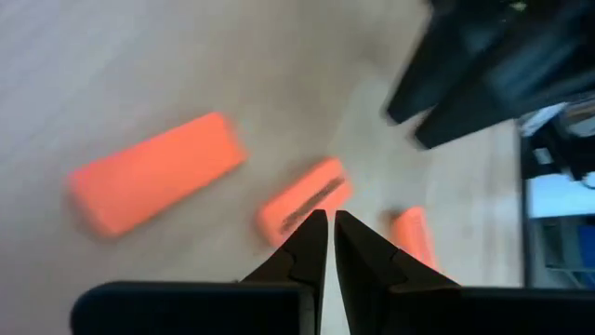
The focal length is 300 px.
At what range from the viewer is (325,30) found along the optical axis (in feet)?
0.588

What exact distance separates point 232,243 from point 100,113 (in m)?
0.062

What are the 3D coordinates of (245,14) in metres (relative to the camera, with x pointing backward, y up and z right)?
(-0.142, 0.074, -0.026)

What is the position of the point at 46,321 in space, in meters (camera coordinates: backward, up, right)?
(-0.077, -0.039, -0.066)

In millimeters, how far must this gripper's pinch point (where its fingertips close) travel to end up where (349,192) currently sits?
48

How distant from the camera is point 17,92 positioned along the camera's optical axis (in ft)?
0.273

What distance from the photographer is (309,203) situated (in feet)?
0.437

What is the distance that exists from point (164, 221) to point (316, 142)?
0.083 m

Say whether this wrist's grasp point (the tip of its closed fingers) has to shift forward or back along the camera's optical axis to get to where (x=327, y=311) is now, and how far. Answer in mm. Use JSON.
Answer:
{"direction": "forward", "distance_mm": 26}

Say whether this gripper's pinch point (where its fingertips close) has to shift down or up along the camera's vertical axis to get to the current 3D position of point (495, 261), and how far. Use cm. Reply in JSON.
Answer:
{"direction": "down", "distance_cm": 6.2}

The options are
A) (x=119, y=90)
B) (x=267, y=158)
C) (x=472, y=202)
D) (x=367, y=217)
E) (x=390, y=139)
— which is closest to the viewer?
(x=119, y=90)

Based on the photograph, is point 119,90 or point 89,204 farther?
point 119,90

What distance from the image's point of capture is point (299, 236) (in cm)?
8.0

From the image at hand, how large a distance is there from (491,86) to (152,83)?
12.4 centimetres

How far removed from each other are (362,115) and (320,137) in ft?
0.138

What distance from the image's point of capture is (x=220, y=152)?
0.106 meters

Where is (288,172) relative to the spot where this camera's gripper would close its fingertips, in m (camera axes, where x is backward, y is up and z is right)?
(-0.029, 0.018, -0.015)

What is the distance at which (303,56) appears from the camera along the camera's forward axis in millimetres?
162

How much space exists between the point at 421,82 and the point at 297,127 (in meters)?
0.064

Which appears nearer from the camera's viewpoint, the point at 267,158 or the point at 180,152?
the point at 180,152

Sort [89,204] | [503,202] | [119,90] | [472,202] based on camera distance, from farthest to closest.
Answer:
[503,202] > [472,202] > [119,90] > [89,204]

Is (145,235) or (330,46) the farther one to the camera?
(330,46)

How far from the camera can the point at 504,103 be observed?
116mm

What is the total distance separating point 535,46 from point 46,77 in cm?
15.8

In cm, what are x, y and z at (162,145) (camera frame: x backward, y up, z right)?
(-9.4, 0.8, -4.3)

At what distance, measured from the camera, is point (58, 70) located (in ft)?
0.297

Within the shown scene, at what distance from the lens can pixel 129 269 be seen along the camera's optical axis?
0.299 ft
